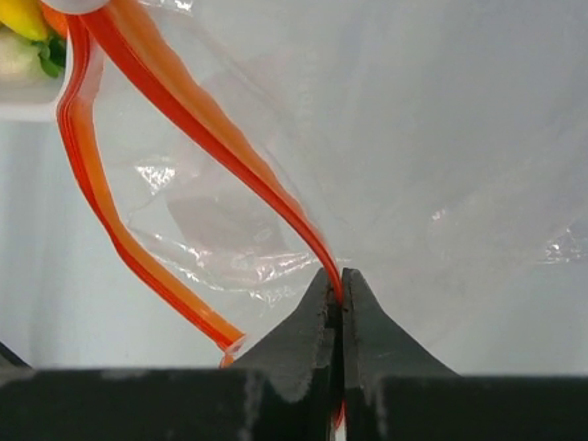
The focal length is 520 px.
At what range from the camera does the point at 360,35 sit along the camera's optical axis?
13.95 inches

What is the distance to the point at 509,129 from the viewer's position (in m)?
0.301

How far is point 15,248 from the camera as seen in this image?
0.625 m

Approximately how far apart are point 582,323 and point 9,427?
0.313m

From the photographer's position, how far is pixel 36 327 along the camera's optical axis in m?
0.611

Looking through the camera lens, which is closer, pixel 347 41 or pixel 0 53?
pixel 347 41

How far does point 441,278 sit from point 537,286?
60 millimetres

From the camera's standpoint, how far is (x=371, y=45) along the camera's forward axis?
0.350 meters

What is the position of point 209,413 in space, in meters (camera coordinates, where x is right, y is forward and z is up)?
(-0.005, 0.031, -0.012)

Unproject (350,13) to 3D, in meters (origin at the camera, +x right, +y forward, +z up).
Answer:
(0.040, 0.358, 0.146)

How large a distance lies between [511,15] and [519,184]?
4.13 inches

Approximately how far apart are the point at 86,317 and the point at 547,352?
0.458 metres

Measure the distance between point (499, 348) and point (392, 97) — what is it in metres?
0.181

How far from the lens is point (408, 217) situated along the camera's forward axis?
0.339 m

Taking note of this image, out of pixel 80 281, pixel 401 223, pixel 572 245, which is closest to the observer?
pixel 572 245

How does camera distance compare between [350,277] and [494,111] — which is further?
[494,111]

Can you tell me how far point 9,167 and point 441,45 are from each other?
52.0cm

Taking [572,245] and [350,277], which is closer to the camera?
[350,277]

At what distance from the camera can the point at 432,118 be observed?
1.078 feet

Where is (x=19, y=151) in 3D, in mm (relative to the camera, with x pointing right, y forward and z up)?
(-311, 605, 78)

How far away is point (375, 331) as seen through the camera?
0.093 m

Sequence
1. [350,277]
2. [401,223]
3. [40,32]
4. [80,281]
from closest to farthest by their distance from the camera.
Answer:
[350,277] → [401,223] → [40,32] → [80,281]

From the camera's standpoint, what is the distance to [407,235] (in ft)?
1.114
